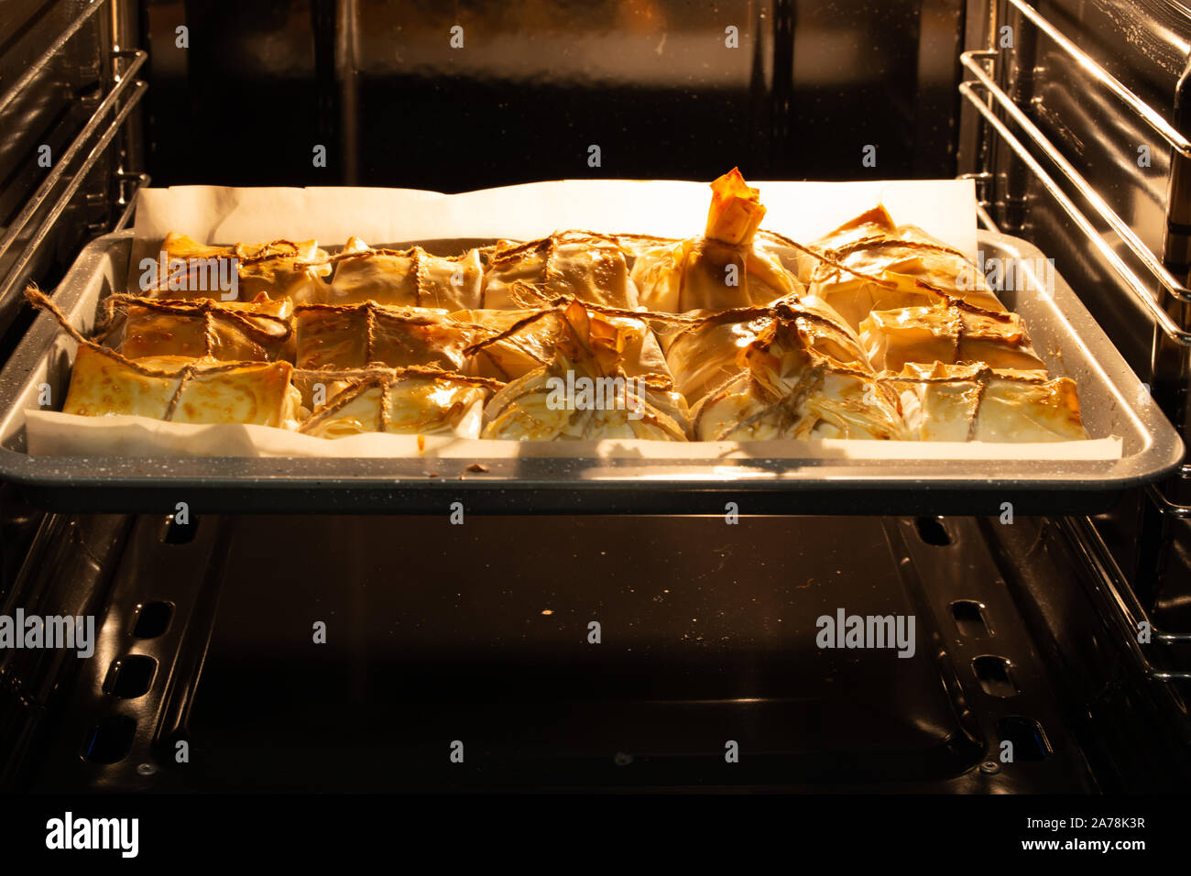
(1) How far does the camera sit from the golden brown pastry at 181,389? (in cm) Number only.
Solution: 60.9
(2) How much distance lies between the golden brown pastry at 181,389 and the white parchment paper at 510,222, point to point? (in cm) Number only.
Solution: 17.6
(3) depth of the white parchment paper
(in cm) Number only.
Solution: 73.8
(4) Pixel 339,746 and pixel 448,275: which is further from the camera?
Solution: pixel 448,275
(5) Guess how far pixel 956,569 is from the lens. (in cm) Number only.
Solution: 66.3
(6) How far is pixel 718,575 from me, looking through this camera? (in cm) Number only.
Solution: 65.7
(7) How far is pixel 956,569 located from pixel 718,575? (in cm) Number only.
Solution: 8.3
(8) need distance pixel 448,275 to pixel 339,746
(in cm) Number only.
Solution: 19.7
